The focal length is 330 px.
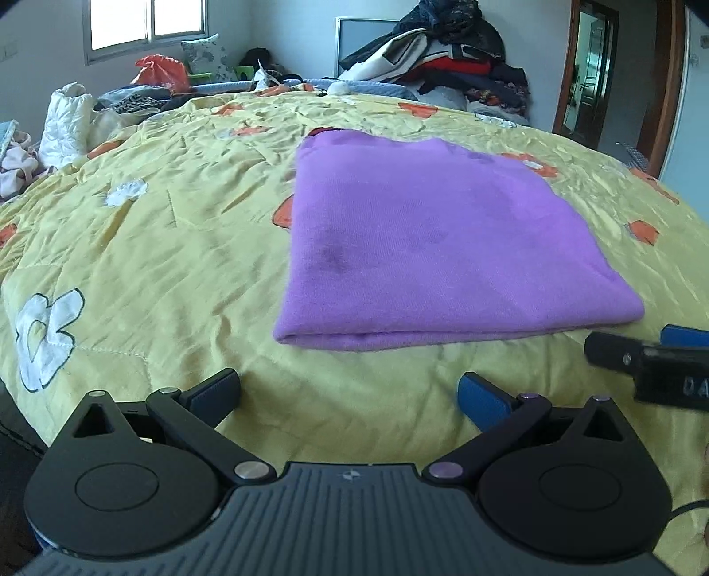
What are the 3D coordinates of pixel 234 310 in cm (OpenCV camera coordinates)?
(-6.5, 0.8, 17.8)

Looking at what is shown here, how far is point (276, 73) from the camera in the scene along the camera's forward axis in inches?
40.42

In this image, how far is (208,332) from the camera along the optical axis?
166 millimetres

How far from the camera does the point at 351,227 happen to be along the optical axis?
19.6cm

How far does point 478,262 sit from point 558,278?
0.188 ft

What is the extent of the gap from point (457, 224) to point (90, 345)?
253 mm

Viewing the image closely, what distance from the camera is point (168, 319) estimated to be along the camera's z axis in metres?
0.172

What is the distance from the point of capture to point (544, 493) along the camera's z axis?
0.045 m

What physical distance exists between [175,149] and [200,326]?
0.376m

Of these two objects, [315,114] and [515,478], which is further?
[315,114]

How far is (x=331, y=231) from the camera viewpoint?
0.190 m

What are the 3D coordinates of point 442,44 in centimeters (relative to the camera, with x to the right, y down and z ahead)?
(55.7, -153.2, 150.6)

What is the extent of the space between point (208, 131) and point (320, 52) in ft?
8.371

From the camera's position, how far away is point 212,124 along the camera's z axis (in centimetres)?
49.5

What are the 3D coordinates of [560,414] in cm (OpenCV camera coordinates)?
(6.1, 3.4, 7.7)

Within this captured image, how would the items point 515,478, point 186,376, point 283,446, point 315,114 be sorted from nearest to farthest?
point 515,478, point 283,446, point 186,376, point 315,114

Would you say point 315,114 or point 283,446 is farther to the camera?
point 315,114

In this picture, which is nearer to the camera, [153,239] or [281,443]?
[281,443]

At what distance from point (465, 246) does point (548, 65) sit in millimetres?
2526

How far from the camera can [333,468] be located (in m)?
0.060

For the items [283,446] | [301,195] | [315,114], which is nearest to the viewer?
[283,446]

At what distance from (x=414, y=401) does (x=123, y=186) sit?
401 mm

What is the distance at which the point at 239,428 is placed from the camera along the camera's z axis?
12.8 cm
